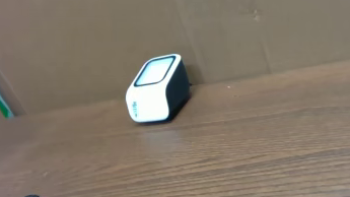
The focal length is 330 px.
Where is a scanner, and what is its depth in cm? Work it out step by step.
Pixel: (155, 88)
Endpoints: (126, 97), (189, 83)
Span in pixels = √((189 - 126)² + (97 - 83)²) = 65 px
True span ≈ 12.4 cm
Distance from the camera = focal length × true span / span in pixels = 330 × 12.4 / 65 = 63.0 cm
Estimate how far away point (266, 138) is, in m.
0.452
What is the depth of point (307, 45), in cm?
60.1
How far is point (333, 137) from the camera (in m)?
0.408
